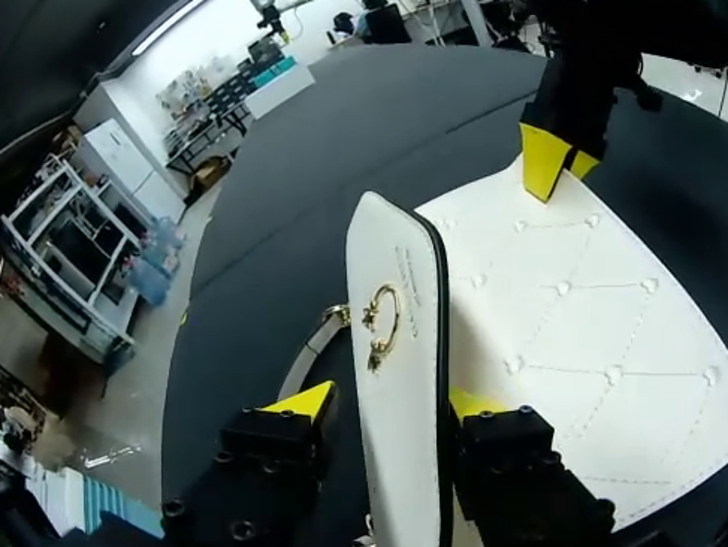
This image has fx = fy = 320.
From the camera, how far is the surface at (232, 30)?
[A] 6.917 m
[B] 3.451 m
B
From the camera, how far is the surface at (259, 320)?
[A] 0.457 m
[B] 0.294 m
B
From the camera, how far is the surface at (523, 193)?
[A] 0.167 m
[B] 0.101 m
A
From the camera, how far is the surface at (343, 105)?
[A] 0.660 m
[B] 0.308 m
A
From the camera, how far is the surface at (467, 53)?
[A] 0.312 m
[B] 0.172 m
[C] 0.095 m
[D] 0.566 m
D
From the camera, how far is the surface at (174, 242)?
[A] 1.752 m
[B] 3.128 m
B
